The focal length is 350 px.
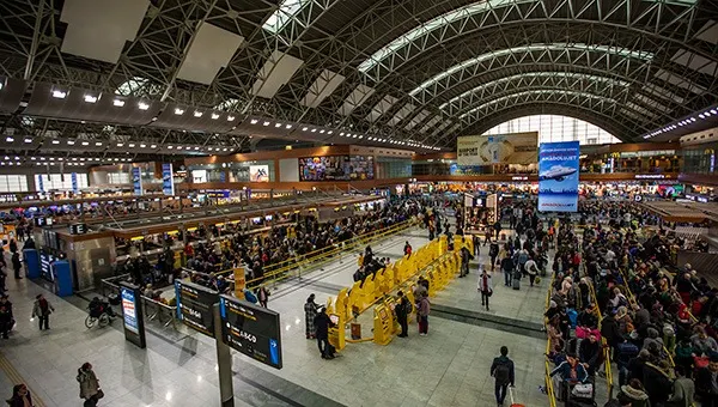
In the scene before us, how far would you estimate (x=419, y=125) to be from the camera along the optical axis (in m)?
51.7

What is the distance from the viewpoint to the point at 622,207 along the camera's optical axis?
1325 inches

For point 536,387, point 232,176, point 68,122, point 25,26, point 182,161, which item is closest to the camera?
point 536,387

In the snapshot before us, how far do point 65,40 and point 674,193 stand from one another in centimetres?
5876

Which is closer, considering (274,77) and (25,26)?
(25,26)

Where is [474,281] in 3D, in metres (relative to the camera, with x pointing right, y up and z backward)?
(4.89, -3.32, -14.79)

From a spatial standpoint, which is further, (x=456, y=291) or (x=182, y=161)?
(x=182, y=161)

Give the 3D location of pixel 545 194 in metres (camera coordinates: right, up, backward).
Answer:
(8.66, 0.42, -16.23)

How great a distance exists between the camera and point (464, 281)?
1483cm

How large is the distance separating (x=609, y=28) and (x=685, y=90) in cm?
1385

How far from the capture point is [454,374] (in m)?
7.88

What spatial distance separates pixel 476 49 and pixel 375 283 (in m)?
28.7

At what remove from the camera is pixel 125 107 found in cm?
2091

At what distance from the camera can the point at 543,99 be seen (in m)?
55.9

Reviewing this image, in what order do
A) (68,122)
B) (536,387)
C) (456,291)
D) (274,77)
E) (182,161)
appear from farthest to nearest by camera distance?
(182,161) → (68,122) → (274,77) → (456,291) → (536,387)

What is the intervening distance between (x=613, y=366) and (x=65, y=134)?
49649mm

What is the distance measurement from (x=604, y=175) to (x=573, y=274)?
157 ft

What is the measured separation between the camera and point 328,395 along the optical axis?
23.6 ft

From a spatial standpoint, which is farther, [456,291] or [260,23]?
[260,23]

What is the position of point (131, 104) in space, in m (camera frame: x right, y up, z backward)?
(-13.72, 5.94, -21.00)

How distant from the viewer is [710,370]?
20.2ft

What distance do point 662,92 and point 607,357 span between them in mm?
38179

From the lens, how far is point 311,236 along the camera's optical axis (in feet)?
66.7
